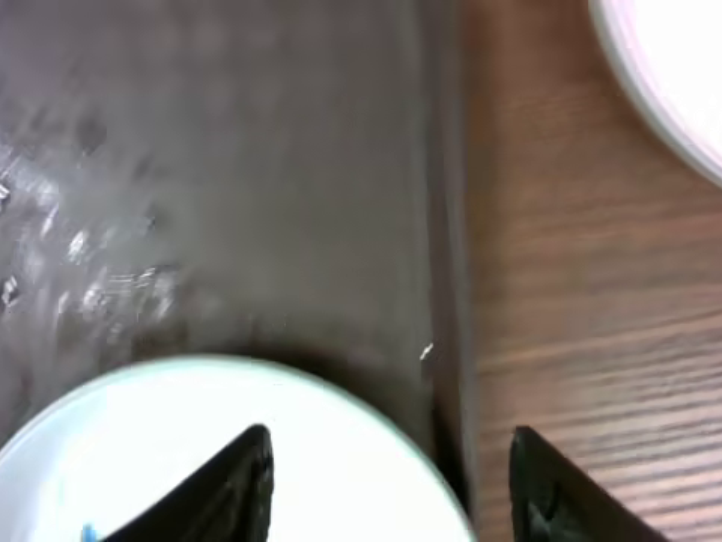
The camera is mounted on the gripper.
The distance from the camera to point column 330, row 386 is 177 mm.
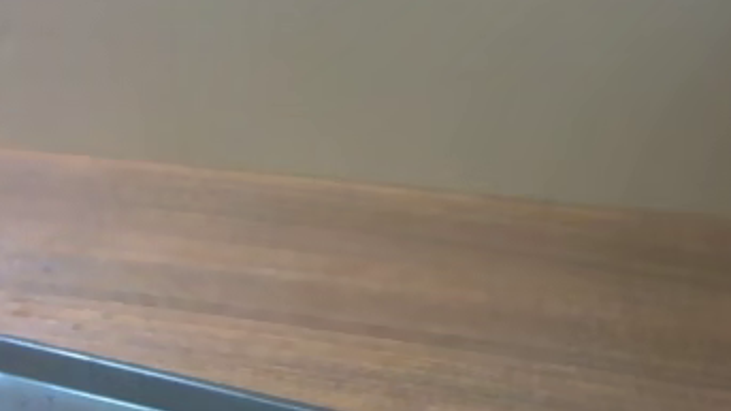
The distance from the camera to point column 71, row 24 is 634 mm.
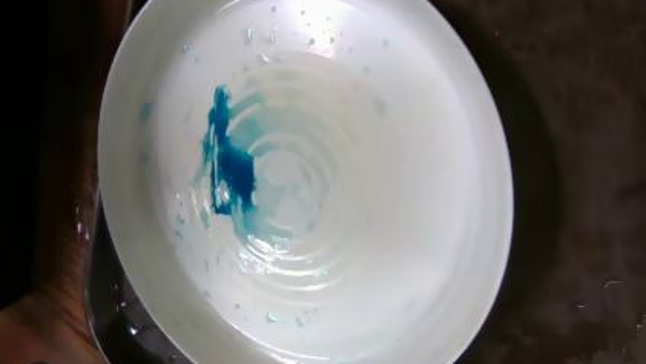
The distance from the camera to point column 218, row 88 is 219 mm.
